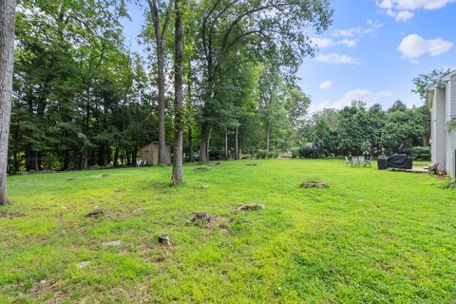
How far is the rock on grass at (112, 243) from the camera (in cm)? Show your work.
Edge pixels: (101, 244), (121, 242)
Physical size ≈ 29.9 cm
Size in the image = √((121 - 101)² + (244 - 242)²) = 20 px
Focal length ≈ 210 px
Distance from the camera = focal length × physical size / size in the image = 210 × 29.9 / 20 = 313.9 cm
